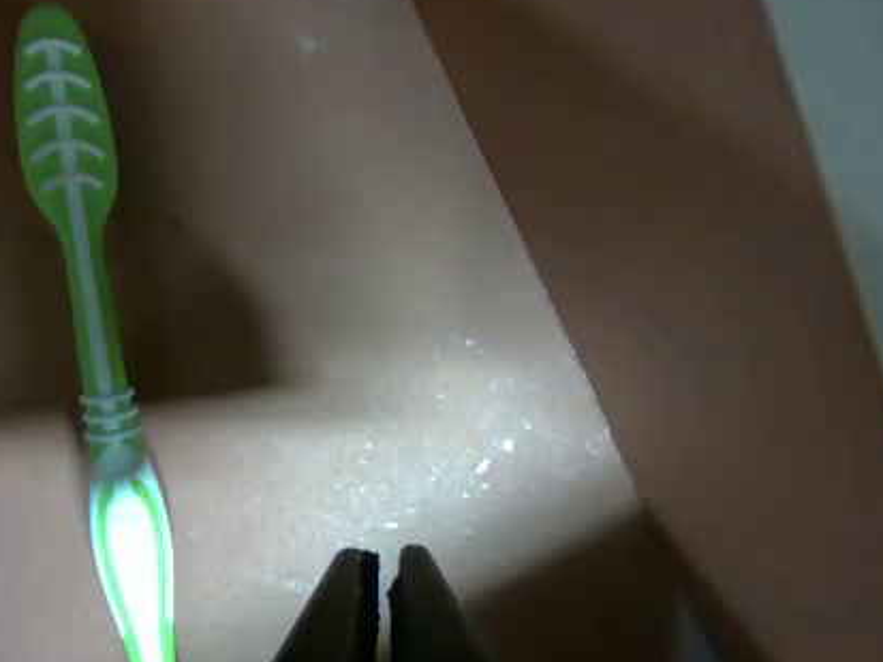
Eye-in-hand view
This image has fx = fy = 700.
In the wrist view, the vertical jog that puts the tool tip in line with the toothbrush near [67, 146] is 53 mm up.
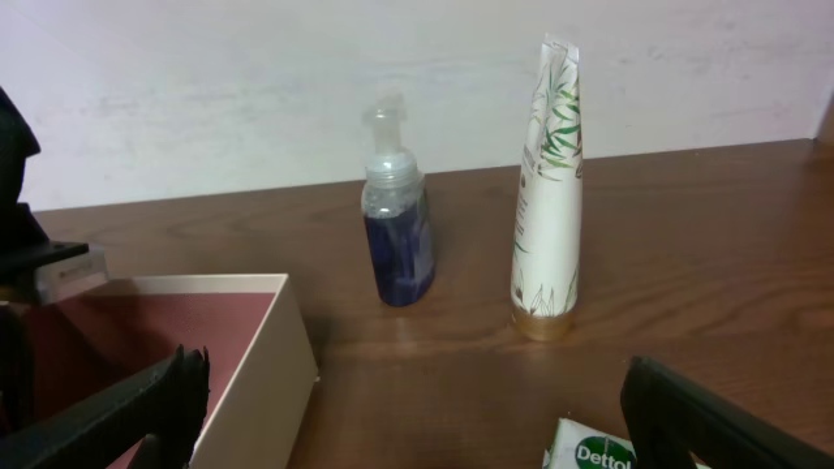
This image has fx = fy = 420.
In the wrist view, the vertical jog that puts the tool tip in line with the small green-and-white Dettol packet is 120 mm down.
